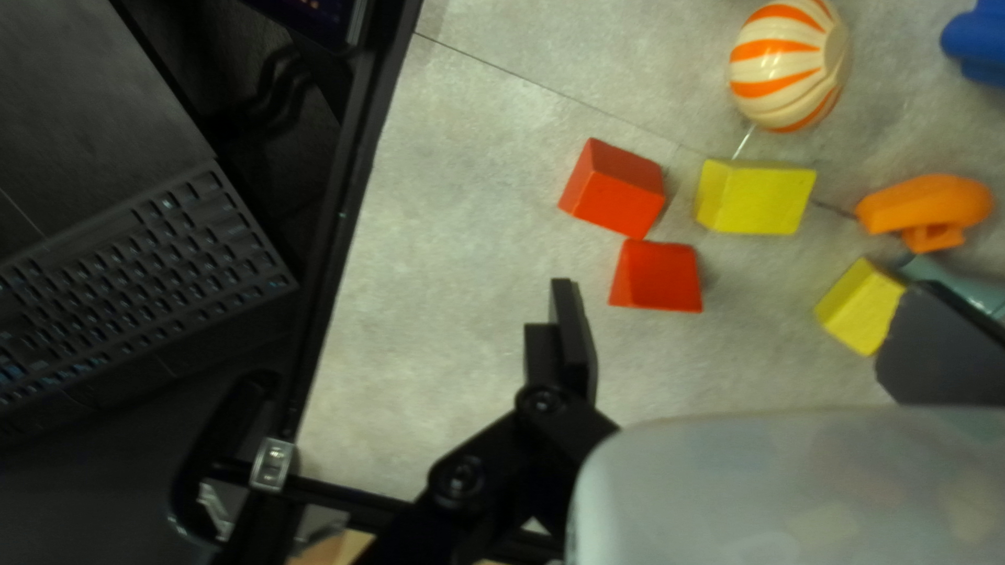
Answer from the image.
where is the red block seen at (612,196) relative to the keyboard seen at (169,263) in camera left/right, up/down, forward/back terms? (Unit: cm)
34.7 cm right, 2.3 cm up, 23.1 cm back.
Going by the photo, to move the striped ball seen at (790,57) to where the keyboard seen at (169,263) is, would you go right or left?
Left.
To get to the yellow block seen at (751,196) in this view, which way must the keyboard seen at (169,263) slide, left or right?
Right.
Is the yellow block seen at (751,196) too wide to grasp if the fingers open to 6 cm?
Nope.
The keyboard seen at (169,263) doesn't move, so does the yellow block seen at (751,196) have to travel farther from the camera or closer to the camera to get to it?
Farther.
